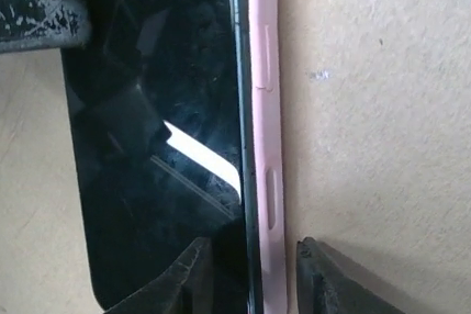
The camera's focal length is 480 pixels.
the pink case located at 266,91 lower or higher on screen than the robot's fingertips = higher
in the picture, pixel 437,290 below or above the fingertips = below
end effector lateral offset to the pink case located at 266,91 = right 0.3 centimetres
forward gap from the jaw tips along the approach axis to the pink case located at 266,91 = 2.8 centimetres
